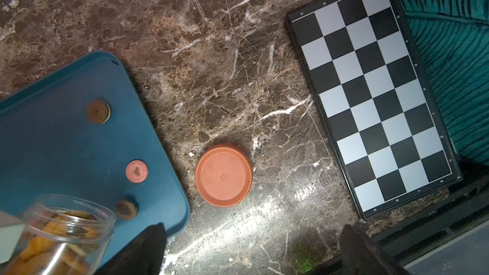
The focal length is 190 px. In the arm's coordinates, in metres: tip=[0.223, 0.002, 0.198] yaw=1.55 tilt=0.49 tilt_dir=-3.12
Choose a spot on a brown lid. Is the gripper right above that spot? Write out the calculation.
Brown lid: at (223, 177)
Where the gripper would land: (255, 166)
Error right in the picture ≈ -0.043 m
Error up in the picture ≈ -0.011 m
Picture right, in the arm's axes = (cos(yaw), sin(yaw)) = (cos(1.55), sin(1.55)) = (0.021, 1.000)
Picture up, in the arm's axes = (-sin(yaw), cos(yaw)) = (-1.000, 0.021)
Move = error right · picture right + error up · picture up = -0.043 · (0.021, 1.000) + (-0.011) · (-1.000, 0.021) = (0.010, -0.043) m
Target = tip + move = (0.223, 0.002) + (0.010, -0.043) = (0.233, -0.041) m
Length of the move = √(0.010² + (-0.043)²) = 0.044 m
Lined up (within 0.02 m)? 0.044 ≥ 0.02, so no
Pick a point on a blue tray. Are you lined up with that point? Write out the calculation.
Blue tray: at (55, 143)
Where the gripper would land: (255, 166)
Error right in the picture ≈ -0.291 m
Error up in the picture ≈ 0.030 m
Picture right, in the arm's axes = (cos(yaw), sin(yaw)) = (cos(1.55), sin(1.55)) = (0.021, 1.000)
Picture up, in the arm's axes = (-sin(yaw), cos(yaw)) = (-1.000, 0.021)
Move = error right · picture right + error up · picture up = -0.291 · (0.021, 1.000) + 0.030 · (-1.000, 0.021) = (-0.036, -0.290) m
Target = tip + move = (0.223, 0.002) + (-0.036, -0.290) = (0.187, -0.288) m
Length of the move = √((-0.036)² + (-0.290)²) = 0.292 m
Lined up (within 0.02 m)? 0.292 ≥ 0.02, so no
